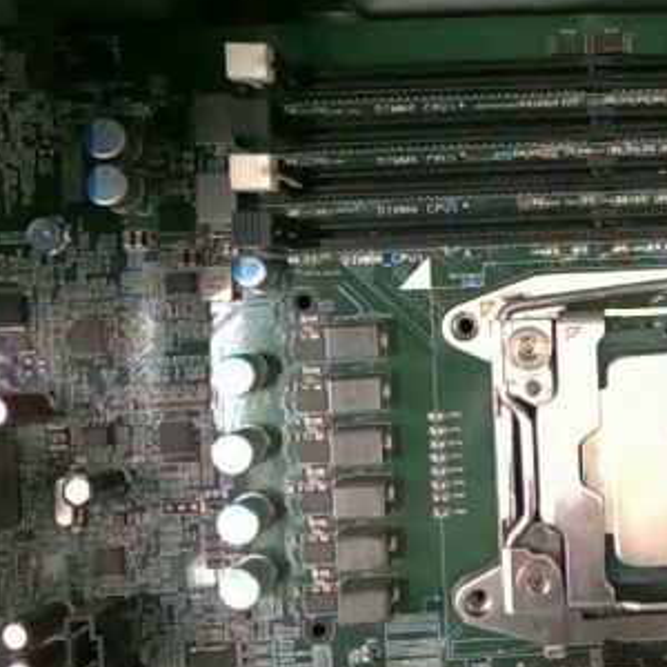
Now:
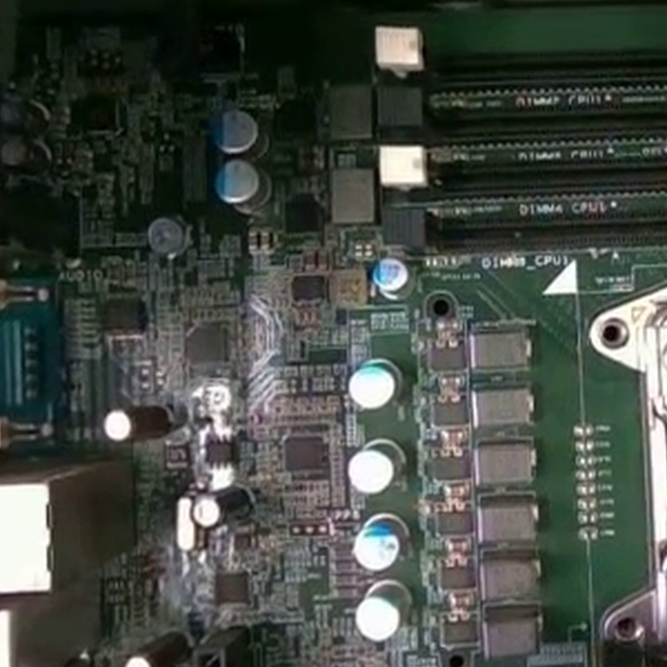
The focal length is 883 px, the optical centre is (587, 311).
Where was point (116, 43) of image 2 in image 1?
out of view
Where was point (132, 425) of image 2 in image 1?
[8, 411]
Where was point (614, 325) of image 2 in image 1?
[467, 319]
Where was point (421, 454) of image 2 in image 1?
[285, 438]
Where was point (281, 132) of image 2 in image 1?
[154, 137]
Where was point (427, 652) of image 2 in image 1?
[292, 621]
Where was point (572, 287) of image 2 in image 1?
[426, 283]
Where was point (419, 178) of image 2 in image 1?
[266, 184]
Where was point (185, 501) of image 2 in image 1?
[62, 481]
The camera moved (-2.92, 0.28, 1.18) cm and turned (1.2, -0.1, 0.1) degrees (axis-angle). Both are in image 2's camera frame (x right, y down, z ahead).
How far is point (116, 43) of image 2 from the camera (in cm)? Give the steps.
Same point in image 1: out of view, so can't triangulate
Estimated depth ≈ 16.4 cm
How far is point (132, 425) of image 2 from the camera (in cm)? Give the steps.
Same point in image 1: (8, 411)
Lens distortion: too large to triangulate
Estimated depth ≈ 15.1 cm
